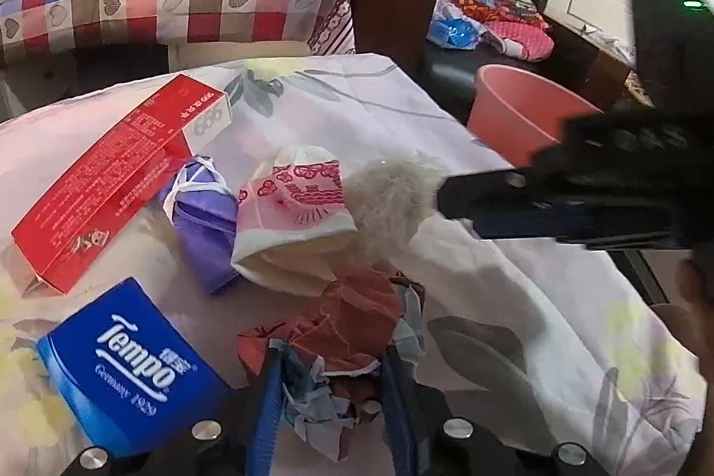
Operator: I need to know which of the blue Tempo tissue pack seen at (132,370) and the floral-cloth table seen at (492,302) is farther from the camera.
Robot: floral-cloth table
Operator: Could you estimate how far the red box seen at (120,184) is from the camera, in cm?
Robot: 17
Operator: Quick one: is the purple packet seen at (204,221) under 8 centimeters wide?
Robot: yes
Operator: Work out which of the checkered table seen at (139,4) and the purple packet seen at (204,221) is closer to the camera.
Robot: purple packet
